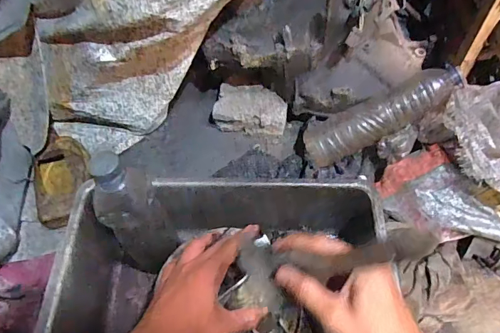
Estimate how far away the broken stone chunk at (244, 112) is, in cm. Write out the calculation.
Endpoints: (212, 107), (287, 112)
Actual size ≈ 17.6 cm
Size in pixels = sqrt((287 - 212)^2 + (112 - 107)^2) = 75 px
Focal length ≈ 400 px
Distance = focal length * actual size / size in pixels = 400 * 17.6 / 75 = 93.9 cm
